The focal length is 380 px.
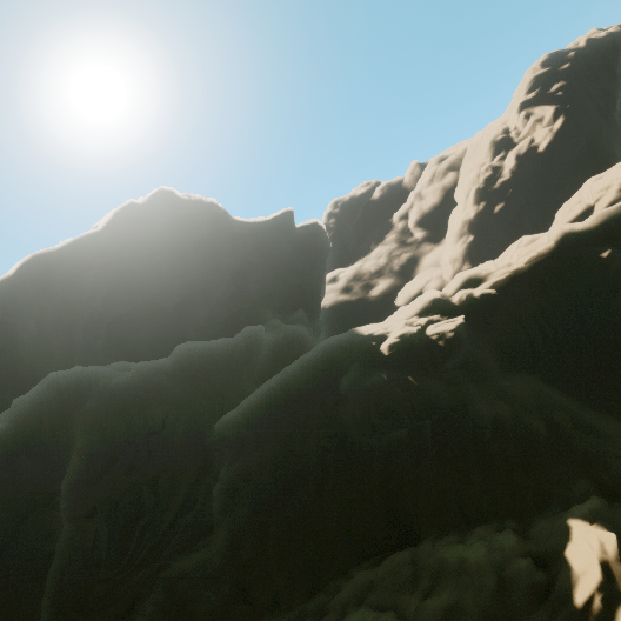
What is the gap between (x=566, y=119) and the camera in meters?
55.6

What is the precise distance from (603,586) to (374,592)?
7006 millimetres

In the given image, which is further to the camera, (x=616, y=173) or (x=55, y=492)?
(x=616, y=173)

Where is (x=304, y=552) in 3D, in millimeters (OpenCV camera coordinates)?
(-255, 10036, 15447)

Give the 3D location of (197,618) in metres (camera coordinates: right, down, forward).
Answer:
(-4.64, 12.63, 15.35)

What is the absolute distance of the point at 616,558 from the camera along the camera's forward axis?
31.2 ft

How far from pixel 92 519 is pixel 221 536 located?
567 centimetres

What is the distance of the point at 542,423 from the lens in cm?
1568

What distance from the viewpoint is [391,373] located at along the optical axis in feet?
57.0

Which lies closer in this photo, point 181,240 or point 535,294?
point 535,294

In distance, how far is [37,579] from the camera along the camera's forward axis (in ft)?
55.4

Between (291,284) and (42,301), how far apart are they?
26.7 meters

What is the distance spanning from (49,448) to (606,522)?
22033 millimetres

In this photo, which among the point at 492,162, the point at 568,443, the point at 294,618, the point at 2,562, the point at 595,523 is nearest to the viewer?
the point at 595,523

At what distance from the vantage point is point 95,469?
16.8 m

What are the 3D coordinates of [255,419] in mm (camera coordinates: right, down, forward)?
(-2677, 5383, 18535)

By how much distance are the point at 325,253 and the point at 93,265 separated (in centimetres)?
2895

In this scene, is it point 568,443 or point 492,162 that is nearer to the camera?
point 568,443

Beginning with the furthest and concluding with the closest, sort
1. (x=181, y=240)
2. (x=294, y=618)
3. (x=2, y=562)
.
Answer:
(x=181, y=240), (x=2, y=562), (x=294, y=618)

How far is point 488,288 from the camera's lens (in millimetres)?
20184

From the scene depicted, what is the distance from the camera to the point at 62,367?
36.0m

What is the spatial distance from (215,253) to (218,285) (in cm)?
363

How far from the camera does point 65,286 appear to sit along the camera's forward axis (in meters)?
35.4
